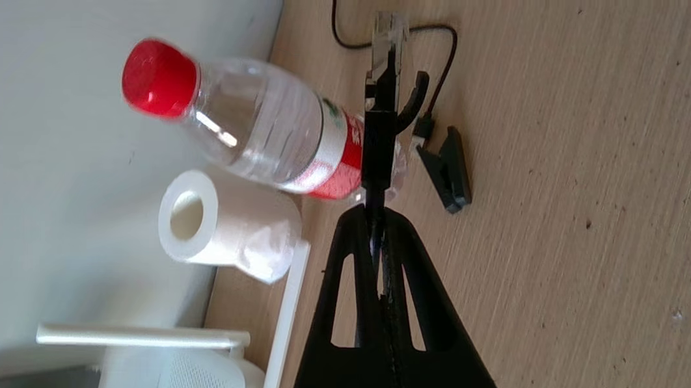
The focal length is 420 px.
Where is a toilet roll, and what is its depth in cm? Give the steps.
Pixel: (228, 221)
Endpoints: (160, 208), (297, 241)
Size in the image = √((297 − 160)² + (241 − 208)²) = 141 px
Actual size ≈ 12.4 cm
Depth = focal length × actual size / size in the image = 420 × 12.4 / 141 = 36.9 cm
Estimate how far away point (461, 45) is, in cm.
34.0
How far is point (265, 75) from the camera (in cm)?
23.8
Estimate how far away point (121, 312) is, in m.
0.40
